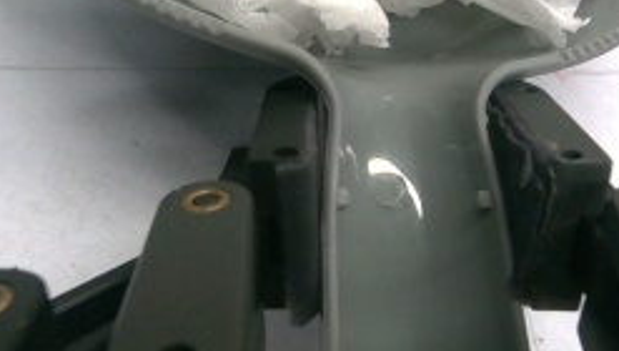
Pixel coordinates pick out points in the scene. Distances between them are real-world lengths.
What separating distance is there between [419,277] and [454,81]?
0.120ft

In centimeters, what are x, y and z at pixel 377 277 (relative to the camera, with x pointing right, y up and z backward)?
(1.0, -1.5, -8.0)

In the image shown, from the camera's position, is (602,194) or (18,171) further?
(18,171)

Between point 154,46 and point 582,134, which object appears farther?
point 154,46

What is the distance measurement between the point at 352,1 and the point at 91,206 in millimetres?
64

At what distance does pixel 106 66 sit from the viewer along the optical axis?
0.122 meters

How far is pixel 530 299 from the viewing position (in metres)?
0.078

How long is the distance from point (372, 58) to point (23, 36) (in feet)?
0.242

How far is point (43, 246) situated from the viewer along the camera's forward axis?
0.347 ft

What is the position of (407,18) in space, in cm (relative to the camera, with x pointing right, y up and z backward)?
(2.1, 3.4, -11.5)

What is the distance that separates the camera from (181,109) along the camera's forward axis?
12.2cm

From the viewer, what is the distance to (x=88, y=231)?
10.8 centimetres

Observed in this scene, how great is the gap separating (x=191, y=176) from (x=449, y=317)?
0.062m

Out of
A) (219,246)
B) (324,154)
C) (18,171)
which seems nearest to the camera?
(219,246)

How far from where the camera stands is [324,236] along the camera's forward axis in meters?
0.082

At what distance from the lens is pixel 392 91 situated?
9.5 centimetres

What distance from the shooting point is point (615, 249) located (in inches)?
2.64

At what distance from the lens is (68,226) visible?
108mm

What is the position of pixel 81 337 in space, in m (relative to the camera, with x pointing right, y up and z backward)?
(-0.028, -0.020, -0.071)

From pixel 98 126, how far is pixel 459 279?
79 millimetres

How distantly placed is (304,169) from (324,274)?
1.6 centimetres

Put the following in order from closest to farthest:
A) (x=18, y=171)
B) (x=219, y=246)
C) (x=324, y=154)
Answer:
(x=219, y=246) < (x=324, y=154) < (x=18, y=171)

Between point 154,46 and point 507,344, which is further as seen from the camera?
point 154,46
